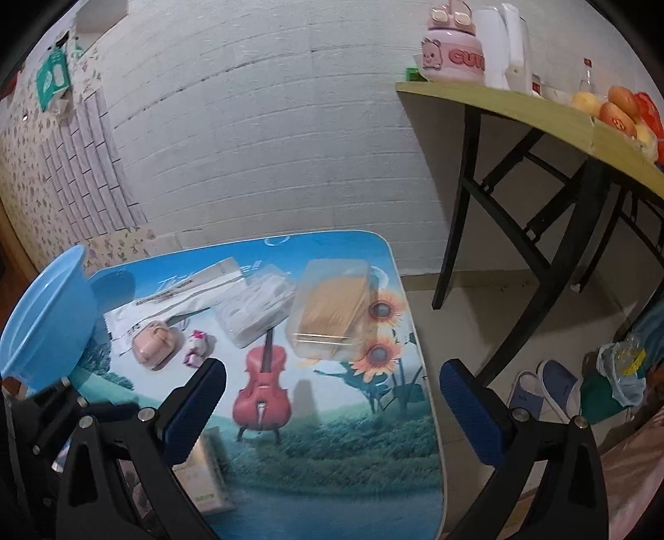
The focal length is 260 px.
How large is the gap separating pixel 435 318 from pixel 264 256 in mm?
768

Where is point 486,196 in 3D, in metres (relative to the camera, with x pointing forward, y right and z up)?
(0.455, 0.332, 0.192)

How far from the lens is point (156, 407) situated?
6.41 inches

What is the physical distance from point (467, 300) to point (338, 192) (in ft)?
2.169

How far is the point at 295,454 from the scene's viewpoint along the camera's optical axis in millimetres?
140

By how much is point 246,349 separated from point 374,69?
2.184 ft

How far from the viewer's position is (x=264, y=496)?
0.383ft

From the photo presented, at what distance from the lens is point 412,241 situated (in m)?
0.832

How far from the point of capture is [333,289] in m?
0.219

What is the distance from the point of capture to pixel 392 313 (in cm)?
22.4

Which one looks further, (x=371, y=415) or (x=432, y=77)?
(x=432, y=77)

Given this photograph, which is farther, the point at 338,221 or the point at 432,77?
the point at 338,221

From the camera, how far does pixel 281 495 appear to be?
117 mm

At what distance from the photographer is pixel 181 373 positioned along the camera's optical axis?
19.1cm

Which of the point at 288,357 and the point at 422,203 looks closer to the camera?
the point at 288,357

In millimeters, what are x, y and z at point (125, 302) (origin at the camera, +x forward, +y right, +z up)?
(273, -299, -25)

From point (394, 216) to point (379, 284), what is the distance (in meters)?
0.577

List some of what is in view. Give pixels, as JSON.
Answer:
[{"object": "blue basin", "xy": [42, 328]}, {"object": "folding table", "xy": [540, 116]}, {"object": "bagged bin", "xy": [614, 382]}]
